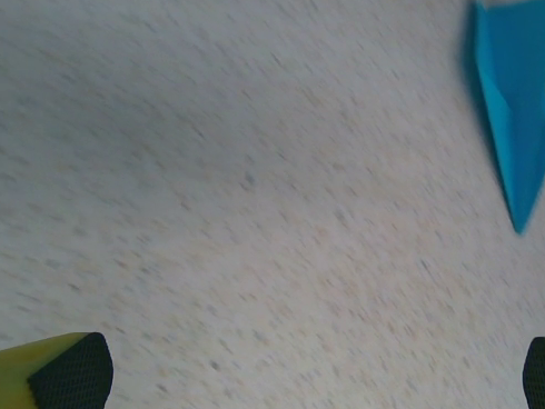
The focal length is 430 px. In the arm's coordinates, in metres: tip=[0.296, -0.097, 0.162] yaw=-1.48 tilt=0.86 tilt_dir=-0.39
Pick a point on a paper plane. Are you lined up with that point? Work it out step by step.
Paper plane: pixel (516, 110)
Going straight down, the gripper lands at: (179, 332)
Offset right in the picture ≈ 0.255 m
Offset up in the picture ≈ 0.173 m
Picture right, in the arm's axes = (cos(yaw), sin(yaw)) = (cos(-1.48), sin(-1.48)) = (0.091, -0.996)
Picture up, in the arm's axes = (-sin(yaw), cos(yaw)) = (0.996, 0.091)
Move = offset right · picture right + offset up · picture up = 0.255 · (0.091, -0.996) + 0.173 · (0.996, 0.091) = (0.196, -0.238) m
New position = tip + move = (0.296, -0.097) + (0.196, -0.238) = (0.492, -0.335) m
Length of the move = √(0.196² + (-0.238)²) = 0.308 m
Lined up (within 0.02 m)? 0.308 ≥ 0.02, so no
